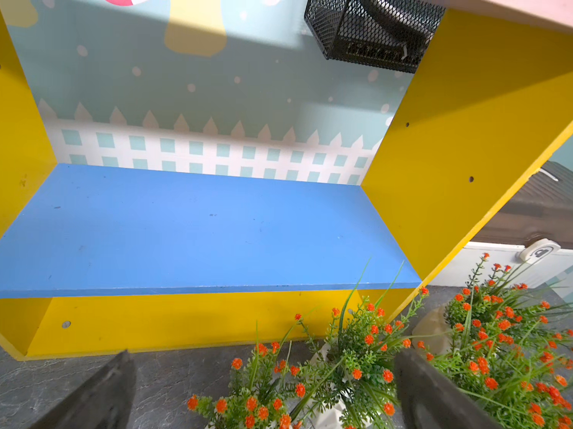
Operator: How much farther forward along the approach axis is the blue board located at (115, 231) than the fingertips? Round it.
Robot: 0.20 m
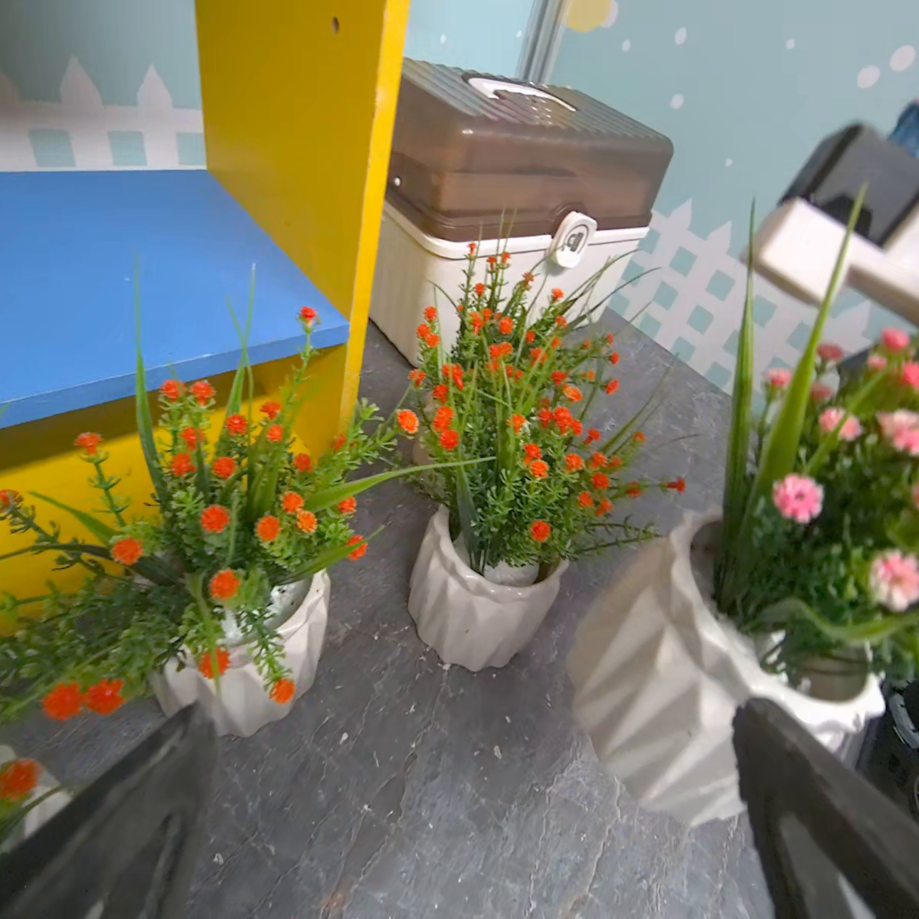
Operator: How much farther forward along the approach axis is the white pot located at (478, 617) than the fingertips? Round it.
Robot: 0.16 m
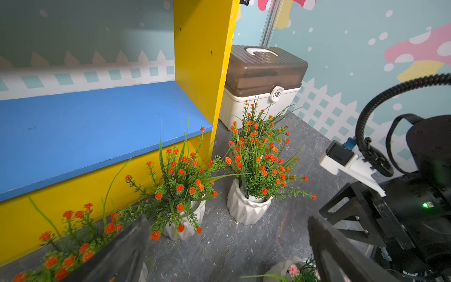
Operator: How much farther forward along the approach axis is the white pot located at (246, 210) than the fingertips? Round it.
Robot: 0.15 m
